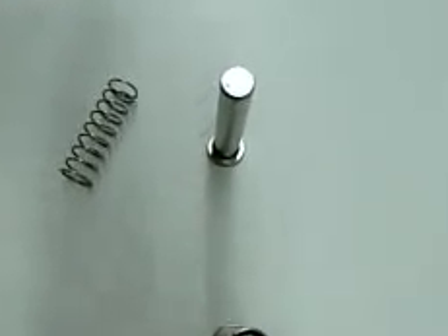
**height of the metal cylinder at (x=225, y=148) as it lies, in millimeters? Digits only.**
59

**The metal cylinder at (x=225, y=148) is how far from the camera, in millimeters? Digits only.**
173

